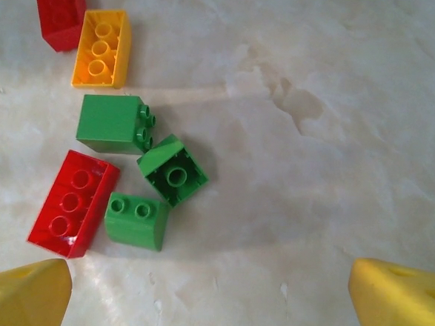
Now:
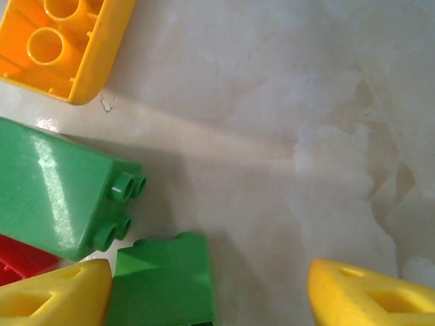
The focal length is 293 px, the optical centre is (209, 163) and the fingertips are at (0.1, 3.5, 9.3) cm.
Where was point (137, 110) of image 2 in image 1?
[143, 91]
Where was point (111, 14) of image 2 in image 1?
[122, 47]
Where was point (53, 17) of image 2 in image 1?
[97, 55]
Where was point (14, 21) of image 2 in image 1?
[80, 62]
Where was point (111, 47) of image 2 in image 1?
[125, 61]
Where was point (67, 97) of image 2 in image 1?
[111, 83]
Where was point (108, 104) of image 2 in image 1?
[128, 92]
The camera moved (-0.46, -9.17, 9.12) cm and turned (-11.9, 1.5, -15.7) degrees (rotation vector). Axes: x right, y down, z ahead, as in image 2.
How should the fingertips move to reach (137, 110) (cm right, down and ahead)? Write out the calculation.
Match in image 1: (143, 91)
Lens distortion: small
Corrected for the turn = (143, 91) rotated by (11.9, -1.5, 15.7) degrees = (162, 4)
Parallax in y = 4 - 110 = -106 px
Pixels from centre = 4 - 163 = -159 px
Depth = (focal length · move down - pixels from centre · move ahead) / parallax = (293 · (-9.17) - (-159) · 9.12) / (-106) = (-2686.81 - (-1450.08)) / (-106) = -1236.73 / (-106) = 11.7 cm
Right of the camera = (x - centre x) · depth / focal length = (137 - 209) · 11.7 / 293 = -2.9 cm
Down from the camera = (y - centre y) · depth / focal length = (110 - 163) · 11.7 / 293 = -2.1 cm
Offset = (right, down, depth) - fingertips = (-2.9, -2.1, 11.7) - (0.1, 3.5, 9.3) = (-3.0, -5.6, 2.4) cm
Between the fingers? no
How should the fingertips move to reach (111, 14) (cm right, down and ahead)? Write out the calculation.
Match in image 1: (122, 47)
Lens distortion: small
Corrected for the turn = (122, 47) rotated by (11.9, -1.5, 15.7) degrees = (151, -56)
Parallax in y = -56 - 14 = -70 px
Pixels from centre = -56 - 163 = -219 px
Depth = (focal length · move down - pixels from centre · move ahead) / parallax = (293 · (-9.17) - (-219) · 9.12) / (-70) = (-2686.81 - (-1997.28)) / (-70) = -689.53 / (-70) = 9.9 cm
Right of the camera = (x - centre x) · depth / focal length = (111 - 209) · 9.9 / 293 = -3.3 cm
Down from the camera = (y - centre y) · depth / focal length = (14 - 163) · 9.9 / 293 = -5.0 cm
Offset = (right, down, depth) - fingertips = (-3.3, -5.0, 9.9) - (0.1, 3.5, 9.3) = (-3.4, -8.5, 0.6) cm
Between the fingers? no
